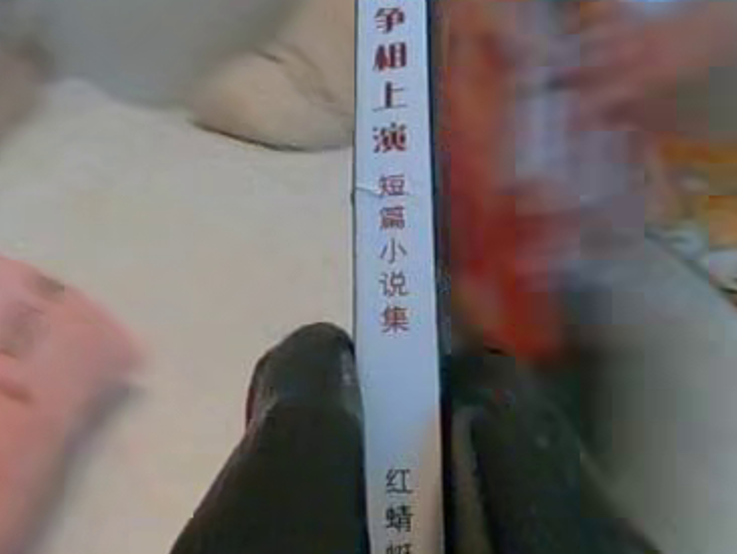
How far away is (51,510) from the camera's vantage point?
1.311 feet

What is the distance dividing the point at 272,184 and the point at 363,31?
2.822 ft

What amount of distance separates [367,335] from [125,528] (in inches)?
13.99

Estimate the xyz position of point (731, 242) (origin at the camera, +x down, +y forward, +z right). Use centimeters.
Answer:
(-4.1, 101.2, 43.8)

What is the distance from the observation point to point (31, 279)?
0.416 m

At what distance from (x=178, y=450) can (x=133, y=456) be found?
2.6 centimetres

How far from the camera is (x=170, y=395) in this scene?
0.518m

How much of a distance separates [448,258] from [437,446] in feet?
0.066

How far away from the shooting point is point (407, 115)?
9.4 centimetres

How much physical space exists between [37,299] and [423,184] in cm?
35.5

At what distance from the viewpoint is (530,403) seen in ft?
0.253

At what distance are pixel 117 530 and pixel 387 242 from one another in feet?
1.169

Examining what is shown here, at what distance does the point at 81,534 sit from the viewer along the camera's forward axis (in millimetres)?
389

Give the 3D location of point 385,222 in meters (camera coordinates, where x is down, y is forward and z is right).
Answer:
(-0.006, 0.090, 0.002)

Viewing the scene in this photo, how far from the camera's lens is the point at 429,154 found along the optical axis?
0.303 feet

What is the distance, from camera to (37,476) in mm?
335

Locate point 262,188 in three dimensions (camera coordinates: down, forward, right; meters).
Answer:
(-0.100, 0.928, -0.121)

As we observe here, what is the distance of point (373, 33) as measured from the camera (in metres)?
0.098
